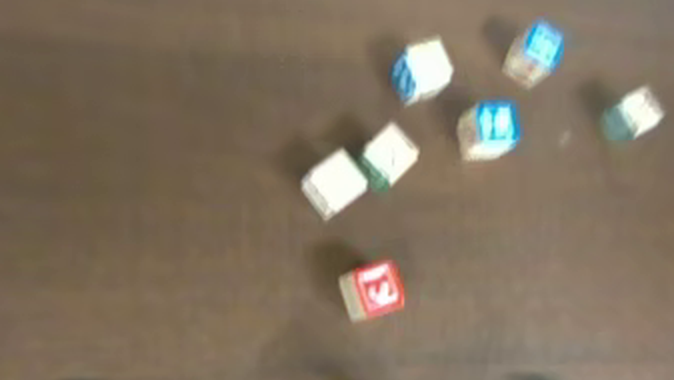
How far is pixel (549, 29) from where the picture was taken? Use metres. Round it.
0.53 m or so.

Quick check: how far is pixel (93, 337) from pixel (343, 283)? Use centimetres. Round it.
They're about 16 cm apart.

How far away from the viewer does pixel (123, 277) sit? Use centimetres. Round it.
Roughly 41 cm.

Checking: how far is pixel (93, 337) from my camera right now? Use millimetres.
Close to 398 mm.

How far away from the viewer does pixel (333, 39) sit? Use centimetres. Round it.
The camera is 50 cm from pixel (333, 39).

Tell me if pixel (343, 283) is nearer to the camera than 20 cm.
no

